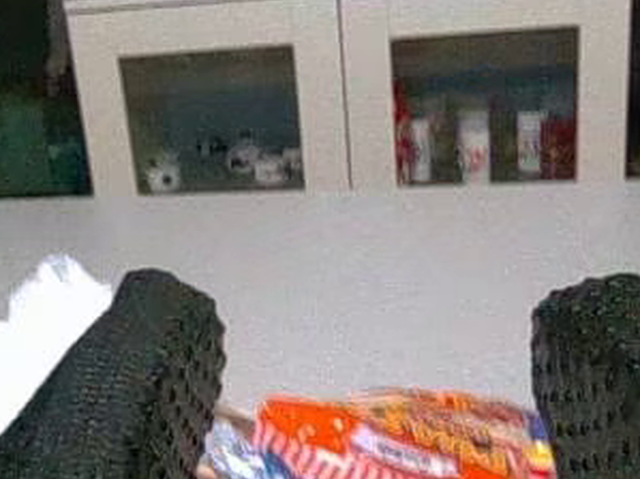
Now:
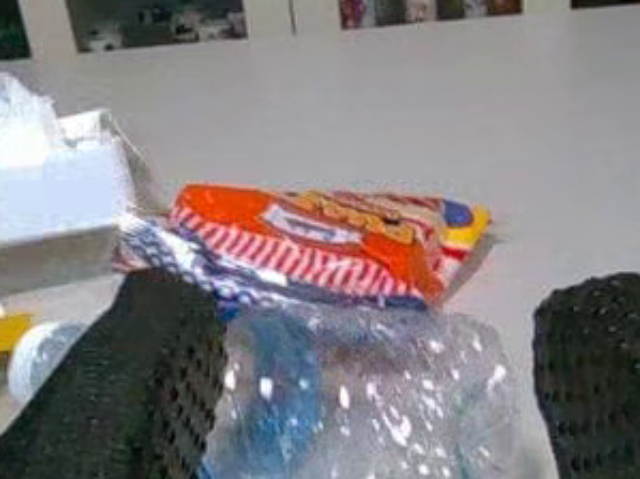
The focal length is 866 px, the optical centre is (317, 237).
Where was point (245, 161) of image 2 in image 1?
[306, 339]
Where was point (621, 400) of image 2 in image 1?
on the gripper
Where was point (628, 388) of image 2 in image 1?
on the gripper
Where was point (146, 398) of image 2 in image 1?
on the gripper
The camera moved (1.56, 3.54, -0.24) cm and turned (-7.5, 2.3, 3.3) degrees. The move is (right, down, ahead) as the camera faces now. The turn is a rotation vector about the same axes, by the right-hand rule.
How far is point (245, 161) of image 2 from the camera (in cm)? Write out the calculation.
Match in image 1: (306, 339)
Lens distortion: small
With the camera's turn undone = (306, 339) rotated by (7.5, -2.3, -3.3) degrees = (274, 227)
Disparity in y = 227 - 161 = 66 px
Pixels from centre = 227 - 237 = -10 px
Depth = (focal length · move down - pixels from centre · move ahead) / disparity = (866 · 3.54 - (-10) · (-0.24)) / 66 = (3065.64 - 2.4) / 66 = 3063.24 / 66 = 46.4 cm
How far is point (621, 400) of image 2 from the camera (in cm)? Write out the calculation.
Match in image 1: it moves with the camera, so can't triangulate
Depth ≈ 8.2 cm
